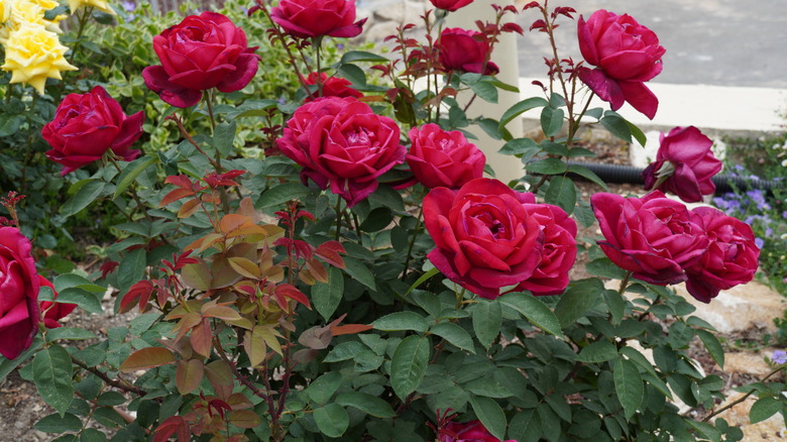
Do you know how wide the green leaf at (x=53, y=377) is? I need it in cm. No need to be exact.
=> 3
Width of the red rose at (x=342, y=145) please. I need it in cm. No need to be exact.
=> 10
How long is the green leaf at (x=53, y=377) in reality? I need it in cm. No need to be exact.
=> 6
